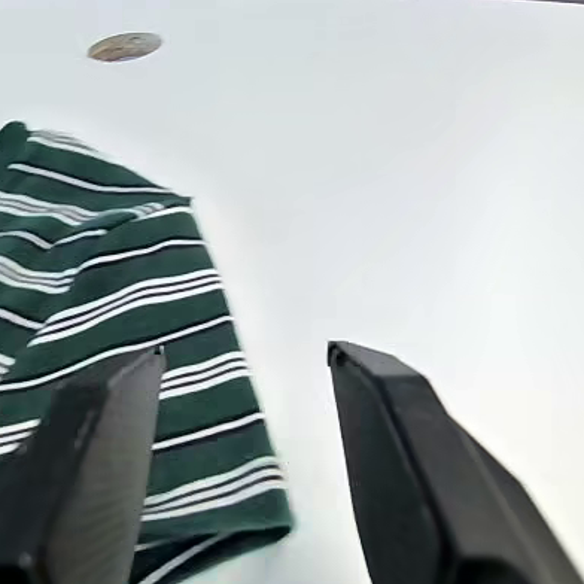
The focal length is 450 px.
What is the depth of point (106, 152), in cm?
24.9
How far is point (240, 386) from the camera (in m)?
0.15
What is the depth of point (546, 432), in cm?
14.4
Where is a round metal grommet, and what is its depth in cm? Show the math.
Position in the image: (124, 48)
Opposite edges: (90, 47), (158, 47)
Apparent span = 158 - 90 = 68 px
True span: about 5.2 cm
Distance = focal length * true span / apparent span = 450 * 5.2 / 68 = 34.4 cm
